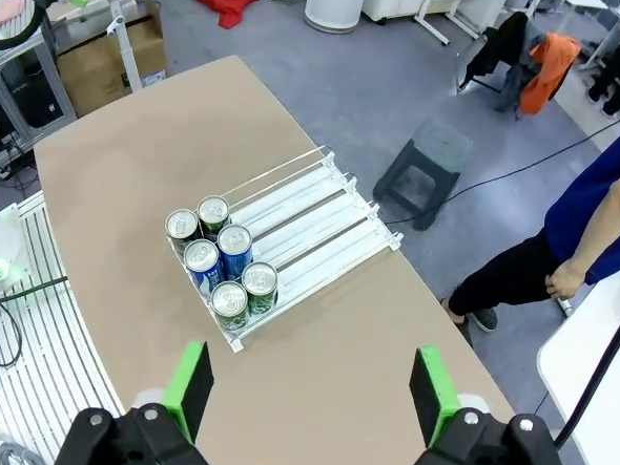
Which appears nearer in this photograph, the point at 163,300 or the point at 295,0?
the point at 163,300

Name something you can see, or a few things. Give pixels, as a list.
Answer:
- thick black cable (600, 377)

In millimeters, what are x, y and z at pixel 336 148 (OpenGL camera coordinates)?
(142, 447, -1971)

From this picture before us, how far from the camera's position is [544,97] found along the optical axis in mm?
1906

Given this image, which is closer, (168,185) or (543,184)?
(168,185)

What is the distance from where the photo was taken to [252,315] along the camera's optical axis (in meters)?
0.62

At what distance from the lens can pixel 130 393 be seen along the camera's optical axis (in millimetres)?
554

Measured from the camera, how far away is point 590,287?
1835 mm

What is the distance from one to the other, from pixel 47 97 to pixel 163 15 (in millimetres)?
1311

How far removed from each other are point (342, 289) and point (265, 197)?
23.7 cm

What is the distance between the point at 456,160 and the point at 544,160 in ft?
4.02

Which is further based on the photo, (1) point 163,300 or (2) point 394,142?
(2) point 394,142

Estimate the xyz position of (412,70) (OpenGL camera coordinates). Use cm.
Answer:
(69.8, 110.8, -235.6)

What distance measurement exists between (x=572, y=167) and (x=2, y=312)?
3.16m

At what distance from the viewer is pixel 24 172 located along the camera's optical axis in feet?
5.49

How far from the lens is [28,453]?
0.54m

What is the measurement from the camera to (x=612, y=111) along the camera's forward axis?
8.447 feet

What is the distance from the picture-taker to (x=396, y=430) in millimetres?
579
